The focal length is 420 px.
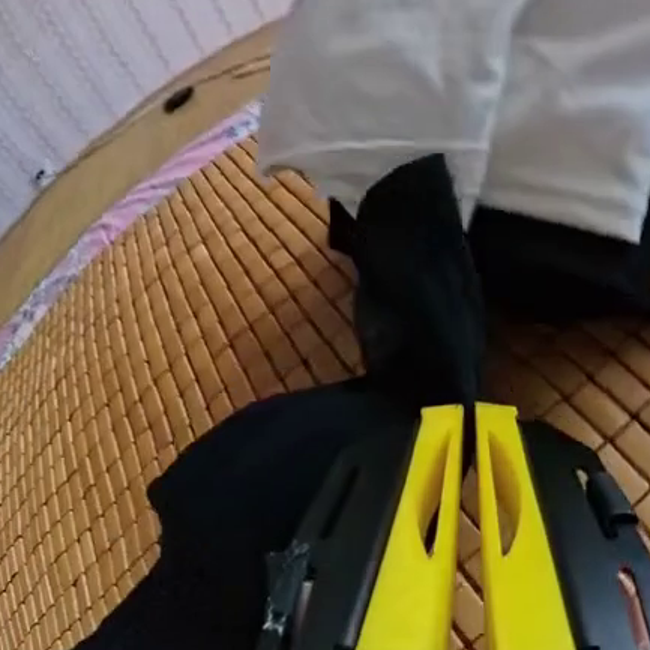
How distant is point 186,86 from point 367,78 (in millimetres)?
1512

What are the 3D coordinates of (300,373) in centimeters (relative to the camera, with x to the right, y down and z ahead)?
(-2.5, 4.7, 43.2)

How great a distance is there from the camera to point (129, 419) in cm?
54.1

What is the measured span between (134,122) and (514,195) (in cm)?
181.3

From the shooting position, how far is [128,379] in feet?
1.930

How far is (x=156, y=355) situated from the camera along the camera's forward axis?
58.3 centimetres

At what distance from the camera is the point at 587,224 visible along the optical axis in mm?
212

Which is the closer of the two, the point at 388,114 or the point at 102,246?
the point at 388,114

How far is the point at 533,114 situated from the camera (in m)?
0.214

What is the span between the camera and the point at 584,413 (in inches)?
10.86

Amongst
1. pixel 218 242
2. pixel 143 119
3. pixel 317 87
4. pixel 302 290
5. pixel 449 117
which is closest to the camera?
pixel 449 117

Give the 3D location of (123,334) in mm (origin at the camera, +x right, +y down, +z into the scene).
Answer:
(-324, 4, 666)

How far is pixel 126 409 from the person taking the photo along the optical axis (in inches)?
21.89

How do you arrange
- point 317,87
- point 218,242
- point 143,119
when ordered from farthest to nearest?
point 143,119, point 218,242, point 317,87

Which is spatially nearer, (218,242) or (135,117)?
(218,242)

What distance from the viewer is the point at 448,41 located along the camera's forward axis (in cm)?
22.3

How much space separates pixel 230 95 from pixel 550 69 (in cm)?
119.4

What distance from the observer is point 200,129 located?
1.101 meters

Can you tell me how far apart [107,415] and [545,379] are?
566 millimetres

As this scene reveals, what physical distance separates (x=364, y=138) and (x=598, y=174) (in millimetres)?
145

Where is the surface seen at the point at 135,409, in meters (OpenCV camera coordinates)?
(-0.255, 0.099, 0.545)

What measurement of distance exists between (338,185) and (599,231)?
174 millimetres
